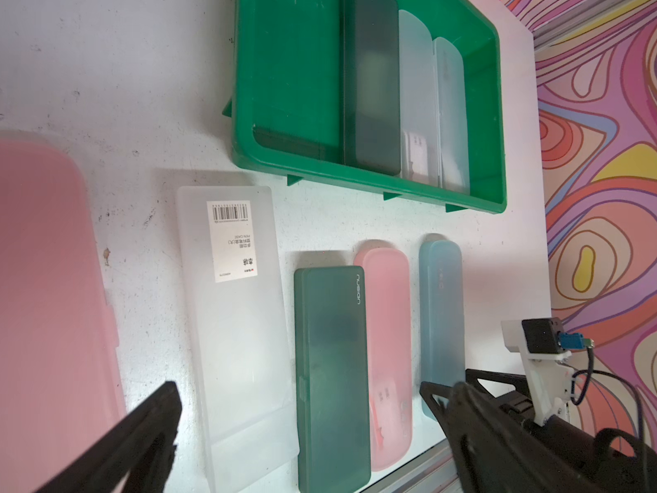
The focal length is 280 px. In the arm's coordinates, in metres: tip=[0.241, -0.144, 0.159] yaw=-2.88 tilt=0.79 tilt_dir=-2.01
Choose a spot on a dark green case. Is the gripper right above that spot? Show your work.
Dark green case: pixel (334, 461)
Going straight down, the gripper lands at: (217, 334)
Gap right in the picture ≈ 0.108 m
Gap up in the picture ≈ -0.118 m
Picture right, in the arm's axes = (cos(yaw), sin(yaw)) = (cos(-2.88), sin(-2.88)) = (-0.966, -0.259)
Picture up, in the arm's axes = (-sin(yaw), cos(yaw)) = (0.259, -0.966)
Move = gap right × picture right + gap up × picture up = 0.108 × (-0.966, -0.259) + (-0.118) × (0.259, -0.966) = (-0.135, 0.086) m
Goal = tip + move = (0.241, -0.144) + (-0.135, 0.086) = (0.106, -0.058) m
Distance to move = √((-0.135)² + 0.086²) = 0.160 m
Lined up (within 0.02 m)? 0.160 ≥ 0.02, so no
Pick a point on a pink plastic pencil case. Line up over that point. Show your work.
Pink plastic pencil case: pixel (383, 261)
Going straight down, the gripper lands at: (217, 334)
Gap right in the picture ≈ 0.178 m
Gap up in the picture ≈ 0.051 m
Picture right, in the arm's axes = (cos(yaw), sin(yaw)) = (cos(-2.88), sin(-2.88)) = (-0.966, -0.259)
Picture up, in the arm's axes = (-sin(yaw), cos(yaw)) = (0.259, -0.966)
Move = gap right × picture right + gap up × picture up = 0.178 × (-0.966, -0.259) + 0.051 × (0.259, -0.966) = (-0.159, -0.095) m
Goal = tip + move = (0.241, -0.144) + (-0.159, -0.095) = (0.082, -0.239) m
Distance to move = √((-0.159)² + (-0.095)²) = 0.185 m
Lined up to begin with (within 0.02 m)? 0.185 ≥ 0.02, so no
